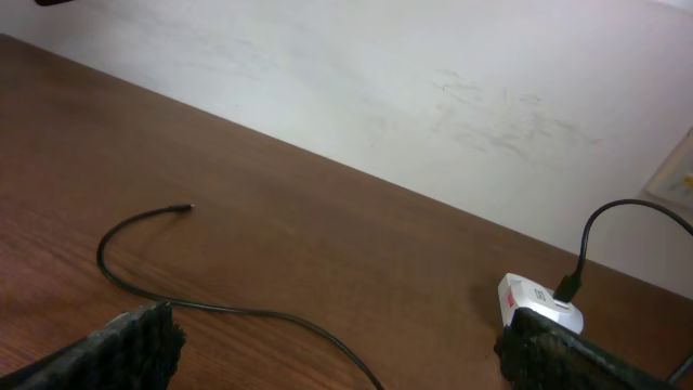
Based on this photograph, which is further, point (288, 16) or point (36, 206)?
point (288, 16)

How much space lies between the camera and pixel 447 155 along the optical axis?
594 millimetres

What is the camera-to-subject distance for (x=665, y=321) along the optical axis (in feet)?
1.63

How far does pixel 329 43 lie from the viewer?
0.57 metres

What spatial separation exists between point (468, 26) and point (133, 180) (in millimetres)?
502

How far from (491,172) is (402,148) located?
0.15 m

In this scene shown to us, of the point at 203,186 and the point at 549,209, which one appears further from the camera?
the point at 549,209

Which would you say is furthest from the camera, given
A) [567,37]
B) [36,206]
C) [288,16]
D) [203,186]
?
[288,16]

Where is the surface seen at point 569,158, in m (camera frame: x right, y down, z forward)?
(0.354, -0.055, 0.547)

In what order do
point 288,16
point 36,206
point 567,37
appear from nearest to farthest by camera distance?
point 36,206
point 567,37
point 288,16

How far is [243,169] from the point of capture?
0.53m

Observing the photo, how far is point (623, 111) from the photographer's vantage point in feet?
1.65

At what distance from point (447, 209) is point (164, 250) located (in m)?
0.45

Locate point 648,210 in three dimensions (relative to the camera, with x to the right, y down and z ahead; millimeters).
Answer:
(480, 27, 547)

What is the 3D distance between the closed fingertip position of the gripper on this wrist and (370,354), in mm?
236

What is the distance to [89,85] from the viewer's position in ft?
2.06

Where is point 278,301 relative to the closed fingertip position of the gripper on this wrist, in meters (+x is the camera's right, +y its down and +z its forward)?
(-0.060, 0.066, 0.232)

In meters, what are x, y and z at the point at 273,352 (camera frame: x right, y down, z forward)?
(-0.056, 0.127, 0.280)

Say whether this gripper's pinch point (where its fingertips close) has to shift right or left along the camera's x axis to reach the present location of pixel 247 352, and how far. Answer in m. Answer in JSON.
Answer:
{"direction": "left", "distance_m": 0.075}

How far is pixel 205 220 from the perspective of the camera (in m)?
0.40

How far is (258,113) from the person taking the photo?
0.65 m

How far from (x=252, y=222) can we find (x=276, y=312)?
13.8cm

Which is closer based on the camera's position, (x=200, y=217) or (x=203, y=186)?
(x=200, y=217)

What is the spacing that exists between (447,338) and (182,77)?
633mm

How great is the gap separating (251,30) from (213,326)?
499 millimetres

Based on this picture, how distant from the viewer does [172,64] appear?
65.8 centimetres

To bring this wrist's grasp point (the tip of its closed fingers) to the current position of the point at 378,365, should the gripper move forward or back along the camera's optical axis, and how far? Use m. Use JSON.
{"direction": "forward", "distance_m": 0.202}
